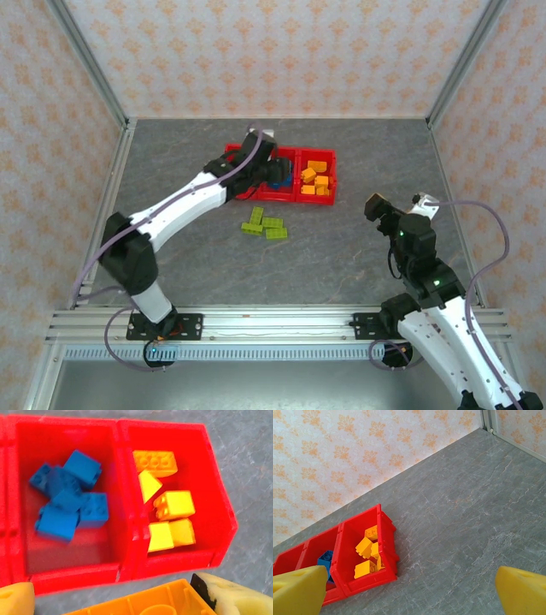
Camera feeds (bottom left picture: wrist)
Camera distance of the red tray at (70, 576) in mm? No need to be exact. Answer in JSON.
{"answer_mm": 234}
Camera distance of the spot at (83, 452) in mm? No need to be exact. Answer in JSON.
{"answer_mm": 293}
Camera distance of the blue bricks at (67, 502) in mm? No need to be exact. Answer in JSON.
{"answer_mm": 245}
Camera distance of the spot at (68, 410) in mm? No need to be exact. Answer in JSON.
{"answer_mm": 343}
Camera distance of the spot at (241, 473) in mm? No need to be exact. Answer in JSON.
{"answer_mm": 429}
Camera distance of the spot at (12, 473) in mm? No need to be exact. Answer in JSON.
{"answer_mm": 210}
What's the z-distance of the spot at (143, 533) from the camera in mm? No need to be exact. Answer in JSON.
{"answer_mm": 238}
